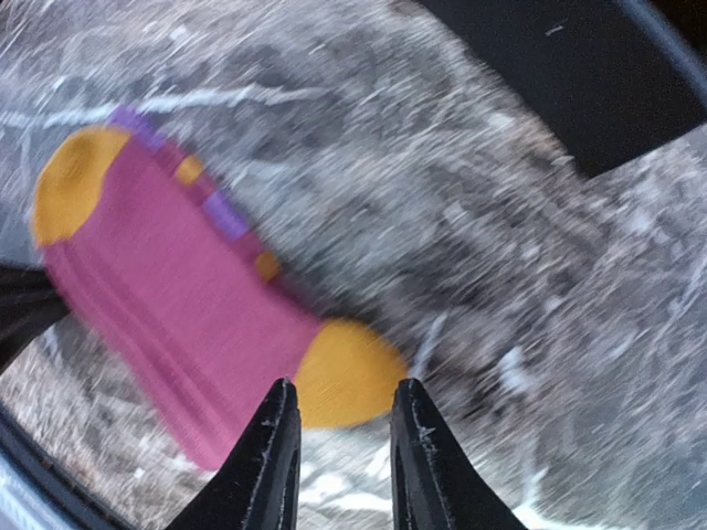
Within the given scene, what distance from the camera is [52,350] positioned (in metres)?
0.167

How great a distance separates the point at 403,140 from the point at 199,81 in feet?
0.316

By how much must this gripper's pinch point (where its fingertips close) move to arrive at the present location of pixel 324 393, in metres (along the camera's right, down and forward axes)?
(-0.007, 0.014, 0.044)

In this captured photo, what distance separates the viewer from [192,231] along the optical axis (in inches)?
5.34

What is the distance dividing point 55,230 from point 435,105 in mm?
173

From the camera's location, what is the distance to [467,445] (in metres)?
0.130

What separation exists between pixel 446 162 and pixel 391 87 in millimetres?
37

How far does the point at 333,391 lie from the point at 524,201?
96mm

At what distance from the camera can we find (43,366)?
0.169 metres

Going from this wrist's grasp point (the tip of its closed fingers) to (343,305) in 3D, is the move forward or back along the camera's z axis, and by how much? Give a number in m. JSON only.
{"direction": "forward", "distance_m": 0.058}

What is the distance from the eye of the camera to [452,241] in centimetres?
13.1

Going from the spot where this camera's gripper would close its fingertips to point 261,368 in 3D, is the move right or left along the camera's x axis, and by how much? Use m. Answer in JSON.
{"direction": "left", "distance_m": 0.030}

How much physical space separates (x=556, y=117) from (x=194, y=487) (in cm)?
22.2

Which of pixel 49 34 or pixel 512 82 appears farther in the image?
pixel 49 34

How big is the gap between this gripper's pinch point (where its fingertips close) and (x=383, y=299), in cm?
6.0

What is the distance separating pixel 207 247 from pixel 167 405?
6.6cm

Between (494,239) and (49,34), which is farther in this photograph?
(49,34)

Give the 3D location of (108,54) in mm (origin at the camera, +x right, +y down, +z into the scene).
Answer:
(-130, -118, 161)

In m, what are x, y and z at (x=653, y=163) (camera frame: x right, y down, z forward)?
(0.128, -0.042, 0.115)

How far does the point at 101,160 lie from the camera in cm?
14.0

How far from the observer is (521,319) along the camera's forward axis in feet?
0.416

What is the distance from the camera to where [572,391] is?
12.3 centimetres

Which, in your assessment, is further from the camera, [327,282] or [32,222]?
[32,222]

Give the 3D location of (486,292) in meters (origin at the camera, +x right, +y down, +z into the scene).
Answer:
(0.052, 0.009, 0.129)

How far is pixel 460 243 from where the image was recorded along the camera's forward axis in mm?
131
